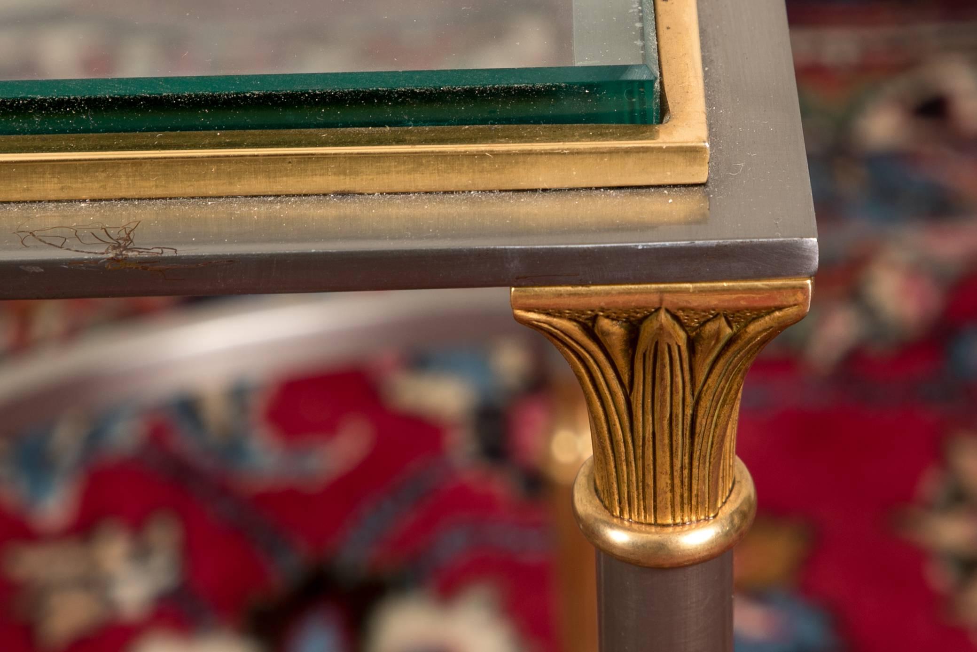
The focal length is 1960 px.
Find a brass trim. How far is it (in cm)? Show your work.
Pixel: (665, 536)
Endpoints: (577, 524), (751, 524)
Size in pixels = 751 - 577 = 174 px
Actual size ≈ 2.9 cm
Depth = focal length · actual size / size in pixels = 1960 · 2.9 / 174 = 32.7 cm
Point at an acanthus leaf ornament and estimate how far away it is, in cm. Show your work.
Pixel: (661, 381)
Endpoints: (656, 522), (667, 284)
Size in pixels = √((667 - 656)² + (522 - 284)²) = 238 px
Actual size ≈ 3.8 cm
Depth = focal length · actual size / size in pixels = 1960 · 3.8 / 238 = 31.3 cm
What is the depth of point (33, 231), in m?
0.306
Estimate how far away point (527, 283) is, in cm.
30.1
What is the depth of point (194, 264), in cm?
30.0
